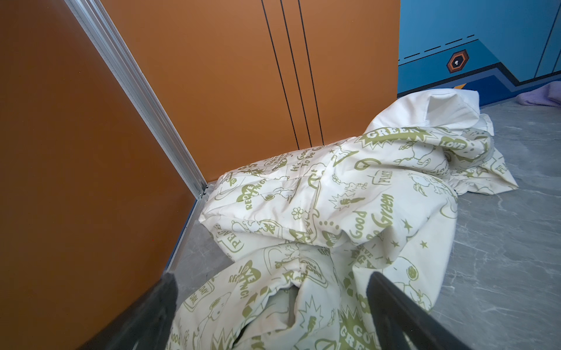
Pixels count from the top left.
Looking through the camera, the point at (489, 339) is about 20.1 centimetres away.
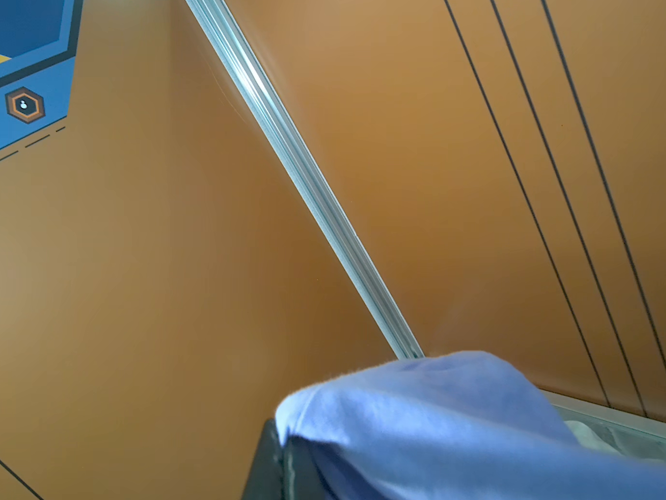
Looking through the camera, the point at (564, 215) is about 43.7 centimetres away.
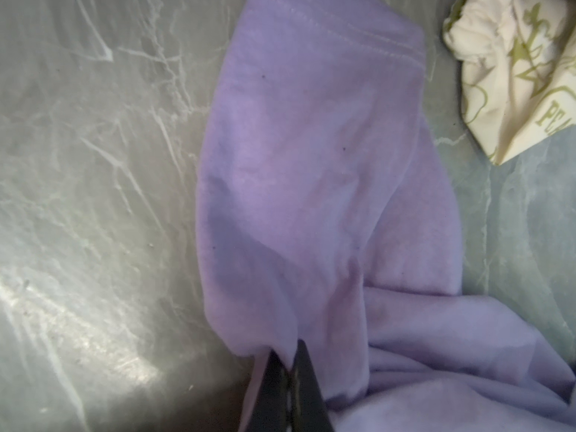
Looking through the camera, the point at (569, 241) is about 19.9 centimetres away.
